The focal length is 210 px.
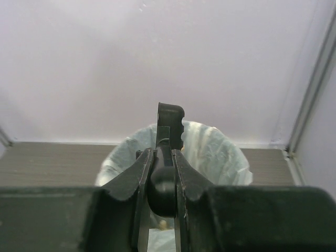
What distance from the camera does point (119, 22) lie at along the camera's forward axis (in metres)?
0.545

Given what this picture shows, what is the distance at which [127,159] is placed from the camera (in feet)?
1.353

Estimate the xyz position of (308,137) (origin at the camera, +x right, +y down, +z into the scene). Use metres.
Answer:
(0.420, 0.026, 0.599)

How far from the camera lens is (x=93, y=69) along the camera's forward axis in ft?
2.120

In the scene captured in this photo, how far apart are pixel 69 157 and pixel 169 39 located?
577 millimetres

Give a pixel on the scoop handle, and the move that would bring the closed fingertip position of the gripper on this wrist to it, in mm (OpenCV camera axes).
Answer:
[164,184], offset (2, 7, -57)

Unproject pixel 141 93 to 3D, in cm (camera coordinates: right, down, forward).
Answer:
(-7.9, -11.3, 67.5)

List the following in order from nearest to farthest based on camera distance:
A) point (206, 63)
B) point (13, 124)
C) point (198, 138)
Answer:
point (198, 138), point (206, 63), point (13, 124)

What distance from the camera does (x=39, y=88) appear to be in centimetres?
72.5

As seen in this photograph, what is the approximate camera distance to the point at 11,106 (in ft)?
2.645

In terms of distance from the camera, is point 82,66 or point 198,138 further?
point 82,66

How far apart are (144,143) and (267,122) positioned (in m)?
0.450

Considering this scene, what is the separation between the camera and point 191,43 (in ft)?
1.804

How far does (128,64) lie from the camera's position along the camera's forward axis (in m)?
0.618

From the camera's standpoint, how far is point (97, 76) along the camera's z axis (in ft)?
2.164

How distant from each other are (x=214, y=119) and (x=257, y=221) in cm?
68.3

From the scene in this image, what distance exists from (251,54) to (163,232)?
48.9 cm

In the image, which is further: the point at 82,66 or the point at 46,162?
the point at 46,162
